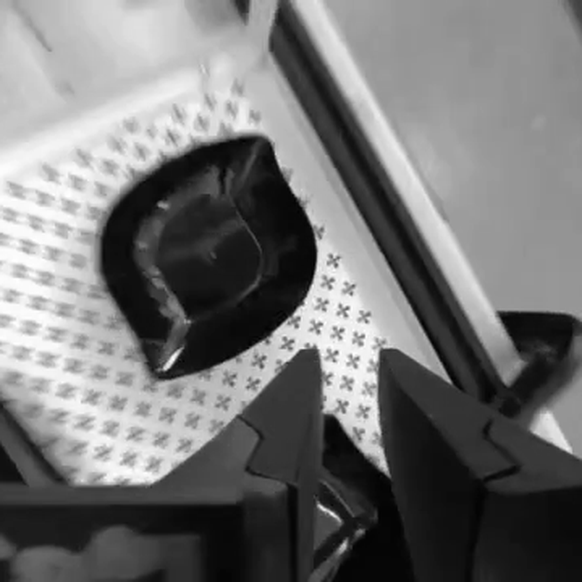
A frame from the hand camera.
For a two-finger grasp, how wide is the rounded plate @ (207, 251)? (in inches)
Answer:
3.5
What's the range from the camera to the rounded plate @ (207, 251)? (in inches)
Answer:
8.8
